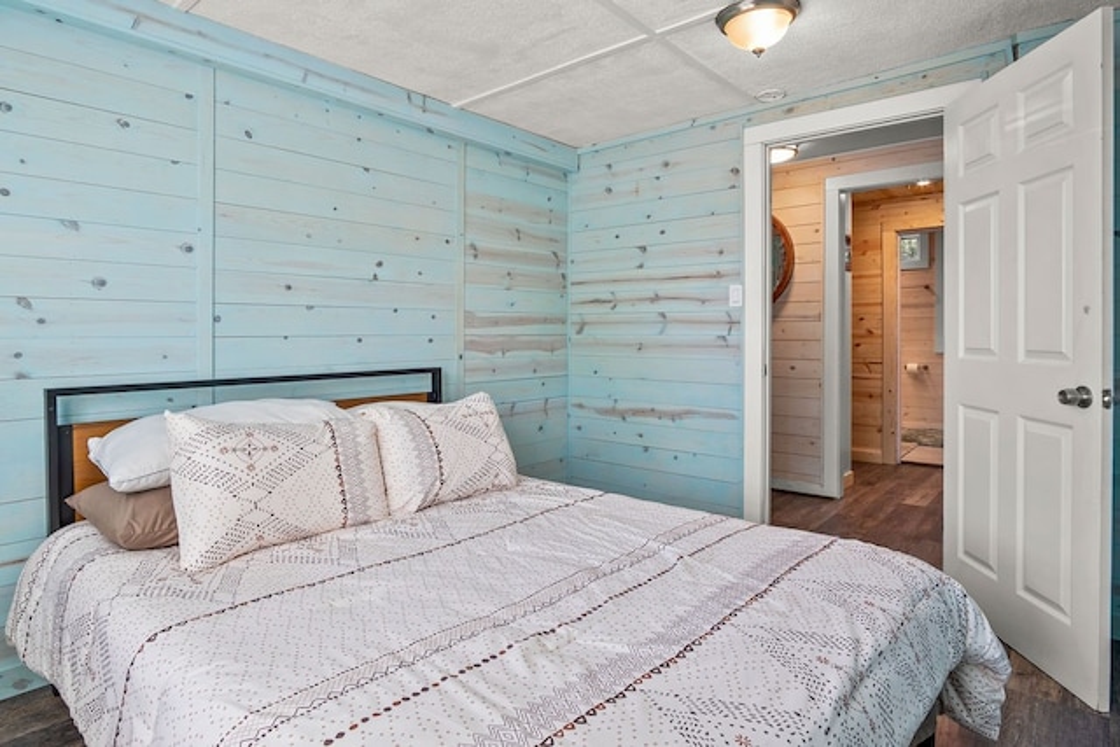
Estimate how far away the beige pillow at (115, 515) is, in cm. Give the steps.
Endpoints: (67, 505), (174, 512)
Real span: about 30.4 cm
Span in pixels = sqrt((174 - 67)^2 + (512 - 505)^2) = 107 px
Focal length: about 660 px
Depth = focal length * real span / span in pixels = 660 * 30.4 / 107 = 187.5 cm
